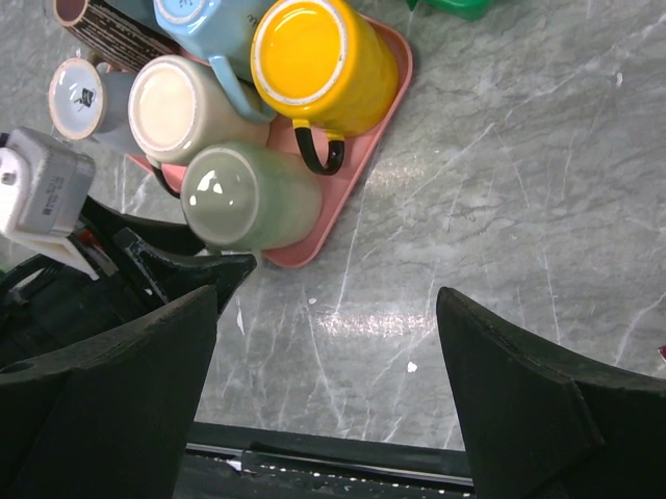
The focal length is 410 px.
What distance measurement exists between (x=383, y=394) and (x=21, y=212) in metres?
0.297

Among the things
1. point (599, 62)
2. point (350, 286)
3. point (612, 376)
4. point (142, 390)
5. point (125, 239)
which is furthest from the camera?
point (350, 286)

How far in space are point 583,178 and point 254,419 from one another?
1.227ft

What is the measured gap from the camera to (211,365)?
1.441 feet

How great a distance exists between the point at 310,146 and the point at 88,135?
0.636 feet

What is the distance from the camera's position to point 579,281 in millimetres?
297

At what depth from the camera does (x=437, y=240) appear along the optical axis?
33.3 cm

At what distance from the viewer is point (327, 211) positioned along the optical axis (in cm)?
36.6

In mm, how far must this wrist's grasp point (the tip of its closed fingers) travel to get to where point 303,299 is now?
241

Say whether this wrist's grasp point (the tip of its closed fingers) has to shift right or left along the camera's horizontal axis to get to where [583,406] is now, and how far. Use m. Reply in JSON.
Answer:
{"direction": "right", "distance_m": 0.041}

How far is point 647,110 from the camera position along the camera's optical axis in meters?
0.271

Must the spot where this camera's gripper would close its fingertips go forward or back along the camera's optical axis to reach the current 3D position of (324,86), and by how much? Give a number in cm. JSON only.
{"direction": "forward", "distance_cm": 11.4}

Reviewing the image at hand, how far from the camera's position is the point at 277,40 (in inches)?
10.77

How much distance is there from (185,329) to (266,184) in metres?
0.186

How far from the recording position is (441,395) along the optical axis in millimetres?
345

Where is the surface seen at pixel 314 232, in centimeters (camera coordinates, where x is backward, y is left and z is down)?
(-37.2, 2.4, -1.4)

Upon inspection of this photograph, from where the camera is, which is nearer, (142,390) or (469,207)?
(142,390)

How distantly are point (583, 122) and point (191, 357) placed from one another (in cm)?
29.6

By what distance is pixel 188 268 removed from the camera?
0.267 m

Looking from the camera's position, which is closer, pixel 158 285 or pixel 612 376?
pixel 612 376

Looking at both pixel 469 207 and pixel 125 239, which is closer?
pixel 125 239

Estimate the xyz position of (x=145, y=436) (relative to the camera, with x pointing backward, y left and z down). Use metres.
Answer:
(-0.097, 0.047, 0.045)

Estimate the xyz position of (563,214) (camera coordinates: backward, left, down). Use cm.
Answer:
(-29.6, -16.2, -2.4)

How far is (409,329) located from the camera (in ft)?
1.148

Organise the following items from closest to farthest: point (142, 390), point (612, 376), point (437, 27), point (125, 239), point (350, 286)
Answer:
1. point (612, 376)
2. point (142, 390)
3. point (125, 239)
4. point (437, 27)
5. point (350, 286)

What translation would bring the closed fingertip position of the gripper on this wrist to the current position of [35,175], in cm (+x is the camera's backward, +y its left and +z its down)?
(-3.3, 13.2, -5.1)

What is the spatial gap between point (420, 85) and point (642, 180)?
0.172 metres
